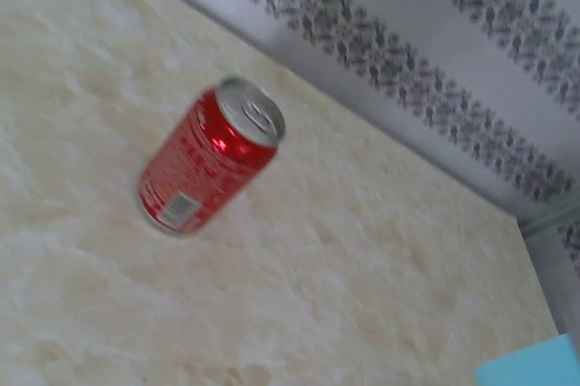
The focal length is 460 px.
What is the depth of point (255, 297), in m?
0.388
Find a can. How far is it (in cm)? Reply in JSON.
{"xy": [226, 140], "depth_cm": 28.5}
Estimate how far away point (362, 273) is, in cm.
49.0
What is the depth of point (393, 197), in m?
0.608
